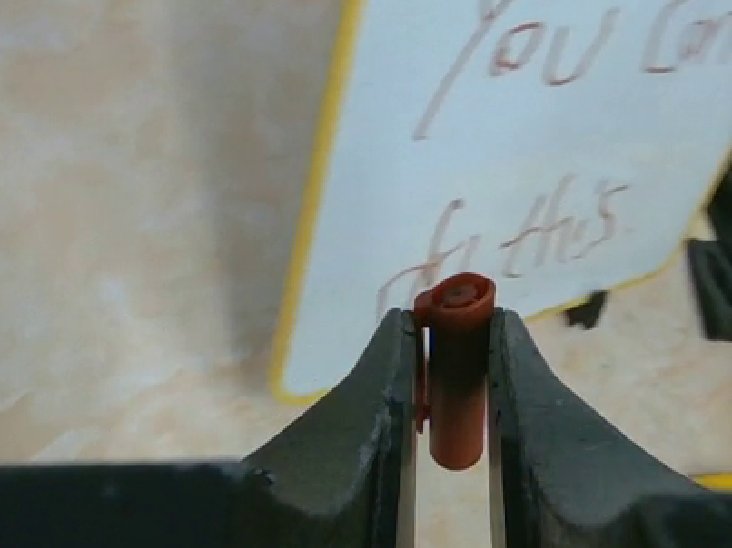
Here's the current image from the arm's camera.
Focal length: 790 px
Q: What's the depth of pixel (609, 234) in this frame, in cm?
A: About 49.6 cm from the camera.
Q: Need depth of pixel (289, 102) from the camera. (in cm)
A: 49.0 cm.
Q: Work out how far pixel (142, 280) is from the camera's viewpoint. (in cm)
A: About 41.8 cm.
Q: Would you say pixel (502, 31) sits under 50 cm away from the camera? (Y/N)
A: Y
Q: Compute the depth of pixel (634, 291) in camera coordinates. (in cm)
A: 60.4 cm, roughly.
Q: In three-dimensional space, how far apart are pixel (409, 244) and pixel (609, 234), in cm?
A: About 17.8 cm.
